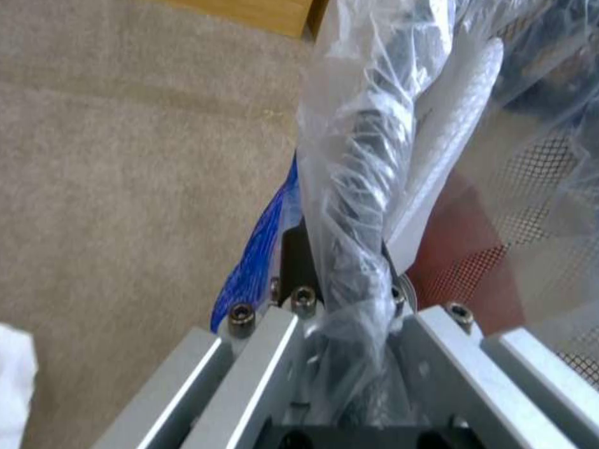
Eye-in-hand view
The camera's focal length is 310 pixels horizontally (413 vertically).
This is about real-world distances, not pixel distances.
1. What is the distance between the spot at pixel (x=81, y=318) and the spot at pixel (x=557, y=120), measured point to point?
About 49.8 centimetres.
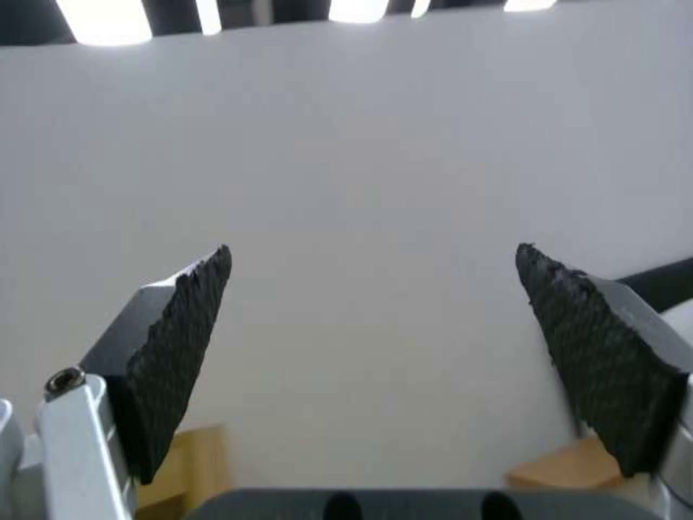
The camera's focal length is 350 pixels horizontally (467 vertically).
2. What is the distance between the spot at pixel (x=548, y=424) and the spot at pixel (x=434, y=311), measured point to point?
About 59.9 centimetres.
